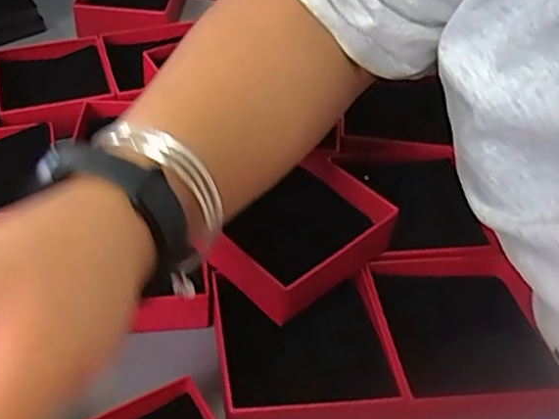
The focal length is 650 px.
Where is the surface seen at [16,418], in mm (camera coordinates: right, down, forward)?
(-62, 49, 147)

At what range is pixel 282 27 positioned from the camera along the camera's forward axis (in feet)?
1.009

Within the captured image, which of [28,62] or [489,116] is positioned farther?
[28,62]

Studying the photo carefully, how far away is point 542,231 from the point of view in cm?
28.9

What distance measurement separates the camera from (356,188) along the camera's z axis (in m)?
0.384

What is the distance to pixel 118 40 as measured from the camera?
539 millimetres

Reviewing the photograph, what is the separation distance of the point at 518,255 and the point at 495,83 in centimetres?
7.8

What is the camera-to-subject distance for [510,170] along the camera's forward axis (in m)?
0.306

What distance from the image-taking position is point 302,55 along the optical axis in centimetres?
31.6

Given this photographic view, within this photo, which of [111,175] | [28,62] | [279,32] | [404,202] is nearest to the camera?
[111,175]

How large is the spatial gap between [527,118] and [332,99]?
0.315 feet

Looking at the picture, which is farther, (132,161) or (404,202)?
(404,202)

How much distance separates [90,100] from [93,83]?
0.272 ft

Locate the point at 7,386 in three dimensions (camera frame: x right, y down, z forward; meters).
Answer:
(-0.065, 0.042, 0.148)

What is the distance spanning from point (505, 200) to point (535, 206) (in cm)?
1.5

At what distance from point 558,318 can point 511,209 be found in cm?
5.3

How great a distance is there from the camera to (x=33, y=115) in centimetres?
45.9

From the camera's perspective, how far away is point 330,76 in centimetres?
33.3

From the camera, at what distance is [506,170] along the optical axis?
307 mm

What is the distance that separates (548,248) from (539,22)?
0.298ft

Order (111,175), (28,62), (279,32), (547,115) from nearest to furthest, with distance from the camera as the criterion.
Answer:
(111,175) < (547,115) < (279,32) < (28,62)

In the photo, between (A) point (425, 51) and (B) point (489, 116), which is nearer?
(B) point (489, 116)

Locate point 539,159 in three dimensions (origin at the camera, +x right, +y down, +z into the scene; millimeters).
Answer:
(107, -21, 291)
